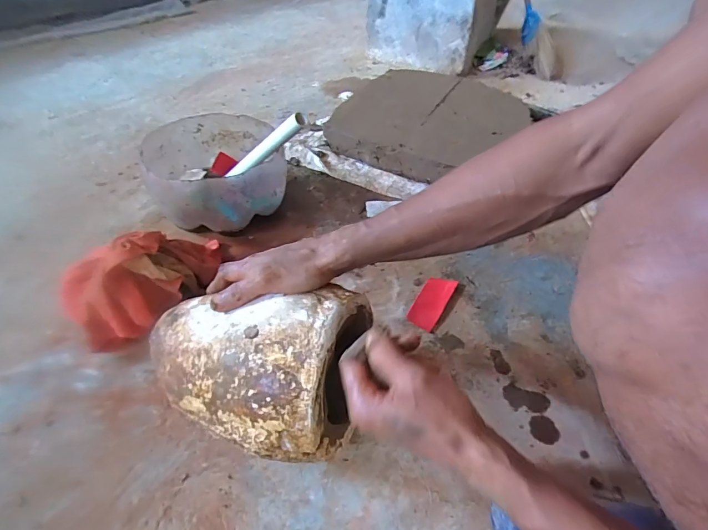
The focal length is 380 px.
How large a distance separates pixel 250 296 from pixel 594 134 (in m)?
0.32

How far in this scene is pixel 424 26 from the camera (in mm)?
1180

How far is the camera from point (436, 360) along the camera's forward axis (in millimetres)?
517

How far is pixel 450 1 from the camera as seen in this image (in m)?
1.10

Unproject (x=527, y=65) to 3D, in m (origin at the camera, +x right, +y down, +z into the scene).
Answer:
(0.576, -0.663, 1.266)

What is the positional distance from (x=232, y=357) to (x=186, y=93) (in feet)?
3.31

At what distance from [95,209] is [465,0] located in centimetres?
109.0

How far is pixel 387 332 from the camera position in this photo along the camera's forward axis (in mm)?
304

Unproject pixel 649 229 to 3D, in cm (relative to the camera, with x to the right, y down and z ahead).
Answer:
(9.1, -1.1, 11.8)

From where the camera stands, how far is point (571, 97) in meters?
1.11

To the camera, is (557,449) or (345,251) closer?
(345,251)

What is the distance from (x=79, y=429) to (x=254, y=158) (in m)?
0.46

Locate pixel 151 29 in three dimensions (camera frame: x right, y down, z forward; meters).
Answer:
(-0.816, -0.950, 1.537)

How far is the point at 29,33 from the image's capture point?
1373 millimetres

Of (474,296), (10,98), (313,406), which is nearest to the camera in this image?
(313,406)

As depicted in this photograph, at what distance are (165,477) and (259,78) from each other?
1131 millimetres

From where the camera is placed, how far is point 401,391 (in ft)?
0.87

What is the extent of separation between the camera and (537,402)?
0.48 m

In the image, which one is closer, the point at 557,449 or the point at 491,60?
the point at 557,449

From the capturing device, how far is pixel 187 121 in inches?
28.41

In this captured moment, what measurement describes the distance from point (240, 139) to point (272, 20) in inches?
42.35

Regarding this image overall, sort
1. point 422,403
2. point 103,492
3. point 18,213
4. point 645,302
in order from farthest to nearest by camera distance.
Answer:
point 18,213, point 103,492, point 422,403, point 645,302

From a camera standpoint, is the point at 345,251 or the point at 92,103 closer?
the point at 345,251
